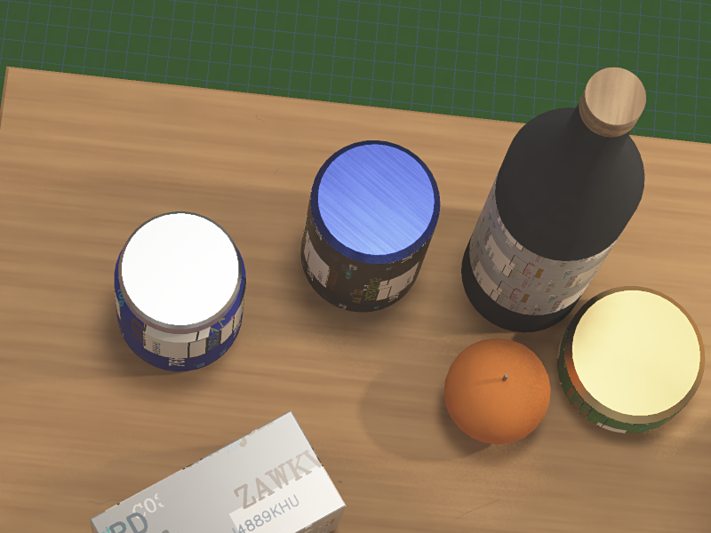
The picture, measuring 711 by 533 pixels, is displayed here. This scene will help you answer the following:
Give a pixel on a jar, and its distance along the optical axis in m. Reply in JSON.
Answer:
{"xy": [179, 291], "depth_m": 1.238}

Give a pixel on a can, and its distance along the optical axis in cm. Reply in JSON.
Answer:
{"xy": [630, 359], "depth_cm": 130.9}

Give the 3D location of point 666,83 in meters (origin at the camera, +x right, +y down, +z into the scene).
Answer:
(0.314, -0.186, 2.230)

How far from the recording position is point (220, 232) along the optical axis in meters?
1.25

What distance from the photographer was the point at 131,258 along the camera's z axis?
1242 mm

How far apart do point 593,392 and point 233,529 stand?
23.4 centimetres

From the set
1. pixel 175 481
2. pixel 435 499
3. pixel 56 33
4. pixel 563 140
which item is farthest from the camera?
pixel 56 33

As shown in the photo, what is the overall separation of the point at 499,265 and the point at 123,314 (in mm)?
217

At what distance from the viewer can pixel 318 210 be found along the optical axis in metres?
1.24

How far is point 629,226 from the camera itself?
1371mm

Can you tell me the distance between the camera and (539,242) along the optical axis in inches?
46.57

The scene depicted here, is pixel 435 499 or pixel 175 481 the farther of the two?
pixel 435 499

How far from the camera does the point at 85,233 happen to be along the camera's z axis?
4.403 feet

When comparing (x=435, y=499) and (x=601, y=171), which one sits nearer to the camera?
(x=601, y=171)

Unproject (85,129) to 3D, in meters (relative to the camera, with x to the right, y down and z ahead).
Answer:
(-0.167, -0.085, 1.361)

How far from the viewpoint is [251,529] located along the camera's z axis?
1.23 meters

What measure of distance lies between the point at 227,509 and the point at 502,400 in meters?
0.17

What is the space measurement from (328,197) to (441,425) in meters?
0.17

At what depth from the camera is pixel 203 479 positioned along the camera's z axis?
1.23m
